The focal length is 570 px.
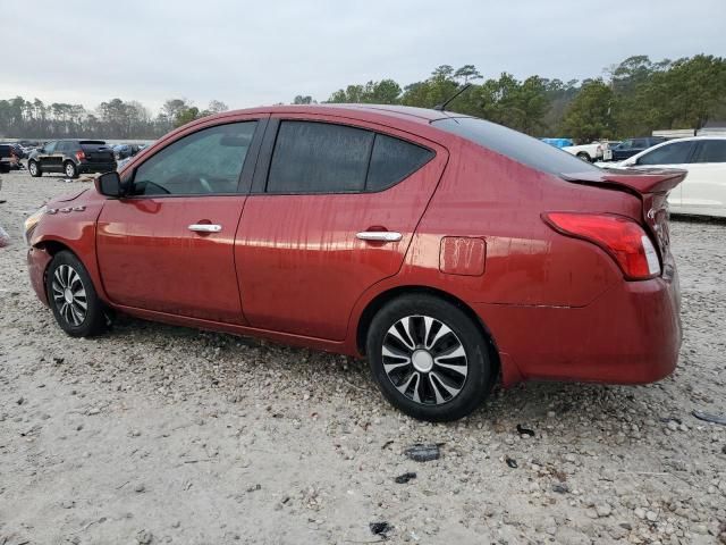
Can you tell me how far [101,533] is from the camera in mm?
2221

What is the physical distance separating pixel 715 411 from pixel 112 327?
4090 millimetres

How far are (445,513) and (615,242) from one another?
1.33 meters

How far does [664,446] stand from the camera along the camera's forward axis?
2.74 metres

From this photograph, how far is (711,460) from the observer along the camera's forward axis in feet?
8.62

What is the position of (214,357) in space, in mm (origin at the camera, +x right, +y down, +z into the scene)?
(-1022, 584, 3918)

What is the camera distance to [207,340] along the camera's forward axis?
13.8 feet

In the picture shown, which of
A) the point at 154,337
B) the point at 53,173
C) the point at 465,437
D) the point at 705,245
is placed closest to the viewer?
the point at 465,437

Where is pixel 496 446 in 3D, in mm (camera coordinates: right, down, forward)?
(652, 852, 2777)

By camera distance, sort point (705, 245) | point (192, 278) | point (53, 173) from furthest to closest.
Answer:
point (53, 173) → point (705, 245) → point (192, 278)

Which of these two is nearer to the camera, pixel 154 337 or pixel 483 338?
pixel 483 338

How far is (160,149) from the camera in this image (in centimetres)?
379

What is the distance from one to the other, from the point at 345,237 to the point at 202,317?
1.23m

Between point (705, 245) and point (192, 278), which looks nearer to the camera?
point (192, 278)

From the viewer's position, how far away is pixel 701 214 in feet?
32.5

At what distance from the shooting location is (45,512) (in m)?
2.34

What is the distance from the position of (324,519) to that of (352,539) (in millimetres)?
162

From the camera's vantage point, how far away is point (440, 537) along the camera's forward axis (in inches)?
85.4

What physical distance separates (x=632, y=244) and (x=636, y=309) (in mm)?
277

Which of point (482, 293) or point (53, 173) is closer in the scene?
point (482, 293)

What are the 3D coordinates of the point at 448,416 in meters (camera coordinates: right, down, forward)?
(0.43, 0.73, 2.88)

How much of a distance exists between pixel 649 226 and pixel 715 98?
6263cm

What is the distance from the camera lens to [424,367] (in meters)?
2.86
